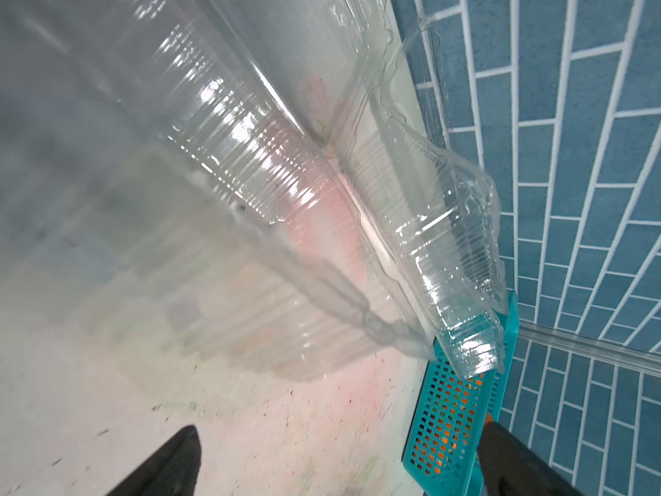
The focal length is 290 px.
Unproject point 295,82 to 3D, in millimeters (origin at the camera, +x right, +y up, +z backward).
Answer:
(-23, 103, -197)

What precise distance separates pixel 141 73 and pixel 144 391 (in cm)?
14.3

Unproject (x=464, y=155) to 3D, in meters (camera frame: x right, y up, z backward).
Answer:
(0.189, 0.120, -0.397)

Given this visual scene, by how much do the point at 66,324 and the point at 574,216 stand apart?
1.764 feet

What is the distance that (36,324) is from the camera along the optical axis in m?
0.116

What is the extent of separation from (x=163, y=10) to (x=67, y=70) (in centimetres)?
4.9

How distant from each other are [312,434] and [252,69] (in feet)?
0.917

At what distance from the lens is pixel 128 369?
14.3cm

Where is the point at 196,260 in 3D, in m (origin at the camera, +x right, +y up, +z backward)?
(-0.074, -0.007, -0.161)

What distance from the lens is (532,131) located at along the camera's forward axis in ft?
1.077

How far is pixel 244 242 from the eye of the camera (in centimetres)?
18.2

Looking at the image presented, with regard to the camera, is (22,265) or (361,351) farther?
(361,351)

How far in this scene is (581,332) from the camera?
0.634m

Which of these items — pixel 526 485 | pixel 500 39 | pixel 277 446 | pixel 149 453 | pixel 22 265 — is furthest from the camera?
pixel 500 39

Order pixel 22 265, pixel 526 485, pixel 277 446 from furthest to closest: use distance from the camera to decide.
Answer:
pixel 277 446 > pixel 22 265 > pixel 526 485

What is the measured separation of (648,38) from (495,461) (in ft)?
1.105

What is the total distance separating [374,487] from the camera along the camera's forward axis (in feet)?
1.305

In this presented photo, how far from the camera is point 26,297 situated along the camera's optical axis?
0.113 meters

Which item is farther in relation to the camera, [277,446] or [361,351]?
[361,351]

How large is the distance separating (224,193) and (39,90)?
0.253 feet

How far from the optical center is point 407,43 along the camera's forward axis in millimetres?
313

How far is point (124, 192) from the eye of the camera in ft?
0.437

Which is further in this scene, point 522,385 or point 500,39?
point 522,385
